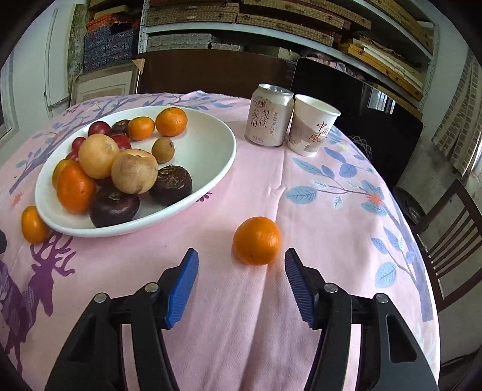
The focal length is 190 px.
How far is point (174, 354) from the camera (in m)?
0.085
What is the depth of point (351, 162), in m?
0.274
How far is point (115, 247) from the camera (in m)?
0.125
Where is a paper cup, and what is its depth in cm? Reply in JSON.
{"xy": [313, 117], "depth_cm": 22.2}
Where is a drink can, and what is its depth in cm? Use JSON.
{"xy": [271, 107], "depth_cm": 22.9}
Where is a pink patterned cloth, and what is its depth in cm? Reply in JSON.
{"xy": [241, 334], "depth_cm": 10.2}
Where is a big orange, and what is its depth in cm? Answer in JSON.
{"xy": [256, 241], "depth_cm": 12.6}
